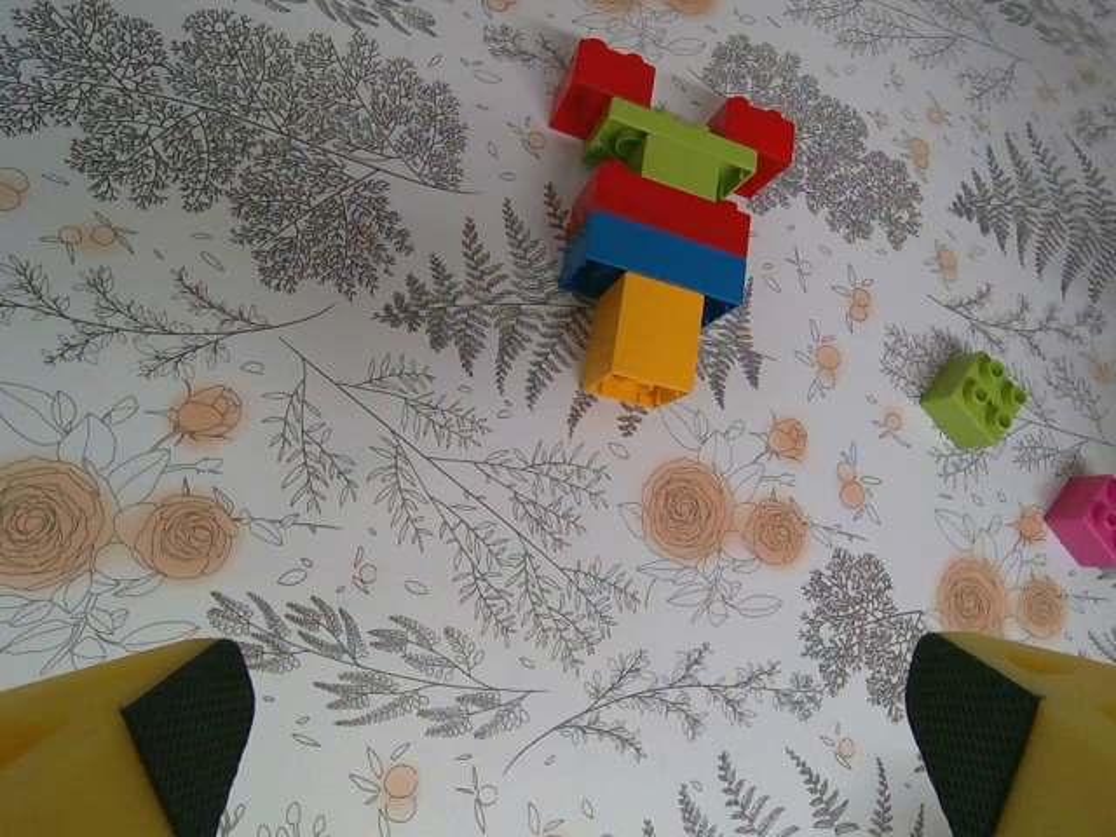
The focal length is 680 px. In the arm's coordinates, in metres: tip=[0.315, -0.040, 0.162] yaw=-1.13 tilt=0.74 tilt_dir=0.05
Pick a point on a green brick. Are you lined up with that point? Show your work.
Green brick: at (973, 401)
Spot straight below the gripper: (431, 612)
Error right in the picture ≈ 0.230 m
Error up in the picture ≈ 0.083 m
Picture right, in the arm's axes = (cos(yaw), sin(yaw)) = (cos(-1.13), sin(-1.13)) = (0.427, -0.904)
Picture up, in the arm's axes = (-sin(yaw), cos(yaw)) = (0.904, 0.427)
Move = error right * picture right + error up * picture up = 0.230 * (0.427, -0.904) + 0.083 * (0.904, 0.427) = (0.173, -0.172) m
Target = tip + move = (0.315, -0.040) + (0.173, -0.172) = (0.488, -0.212) m
Length of the move = sqrt(0.173^2 + (-0.172)^2) = 0.244 m
Lined up (within 0.02 m)? 0.244 >= 0.02, so no
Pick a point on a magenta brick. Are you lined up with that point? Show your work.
Magenta brick: at (1083, 513)
Spot straight below the gripper: (431, 612)
Error right in the picture ≈ 0.293 m
Error up in the picture ≈ 0.034 m
Picture right, in the arm's axes = (cos(yaw), sin(yaw)) = (cos(-1.13), sin(-1.13)) = (0.427, -0.904)
Picture up, in the arm's axes = (-sin(yaw), cos(yaw)) = (0.904, 0.427)
Move = error right * picture right + error up * picture up = 0.293 * (0.427, -0.904) + 0.034 * (0.904, 0.427) = (0.156, -0.250) m
Target = tip + move = (0.315, -0.040) + (0.156, -0.250) = (0.471, -0.290) m
Length of the move = sqrt(0.156^2 + (-0.250)^2) = 0.295 m
Lined up (within 0.02 m)? 0.295 >= 0.02, so no
